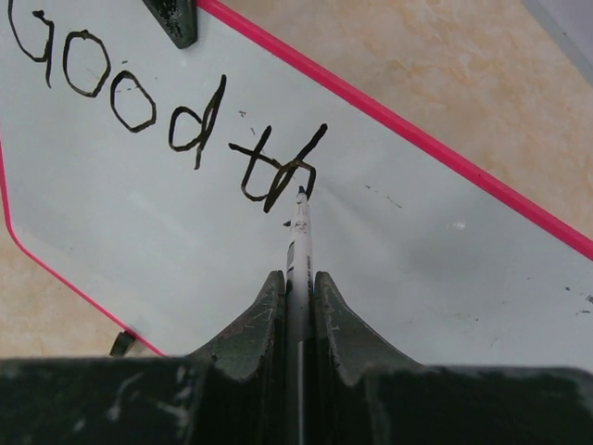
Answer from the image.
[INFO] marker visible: yes
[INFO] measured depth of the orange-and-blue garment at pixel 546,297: not in view
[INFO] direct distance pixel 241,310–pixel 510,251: 17.8 centimeters
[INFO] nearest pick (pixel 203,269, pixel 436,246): pixel 436,246
